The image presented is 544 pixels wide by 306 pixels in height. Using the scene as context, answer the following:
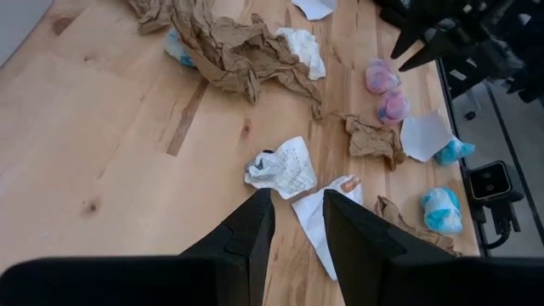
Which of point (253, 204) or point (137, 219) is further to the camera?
point (137, 219)

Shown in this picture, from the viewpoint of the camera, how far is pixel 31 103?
206 mm

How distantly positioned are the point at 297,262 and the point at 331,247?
0.494 feet

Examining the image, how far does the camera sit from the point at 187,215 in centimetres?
21.5

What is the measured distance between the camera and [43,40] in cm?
23.2

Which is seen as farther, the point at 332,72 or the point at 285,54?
the point at 332,72

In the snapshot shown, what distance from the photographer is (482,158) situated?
81.30 inches

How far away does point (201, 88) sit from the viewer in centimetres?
27.5

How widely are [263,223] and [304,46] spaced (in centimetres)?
31.6

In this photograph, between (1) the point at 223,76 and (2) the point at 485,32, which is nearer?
(1) the point at 223,76

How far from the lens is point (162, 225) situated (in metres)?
0.205

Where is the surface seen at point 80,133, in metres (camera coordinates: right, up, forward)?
(-0.149, 0.017, 0.210)

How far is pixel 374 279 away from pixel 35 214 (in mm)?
211

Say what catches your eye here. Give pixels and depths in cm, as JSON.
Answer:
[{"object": "white wad", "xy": [280, 167], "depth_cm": 25.4}]

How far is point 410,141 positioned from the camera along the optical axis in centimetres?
37.1

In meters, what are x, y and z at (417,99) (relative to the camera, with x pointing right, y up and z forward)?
(0.227, 0.089, 0.434)

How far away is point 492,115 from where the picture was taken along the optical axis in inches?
97.33

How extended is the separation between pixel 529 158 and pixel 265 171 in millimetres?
3068
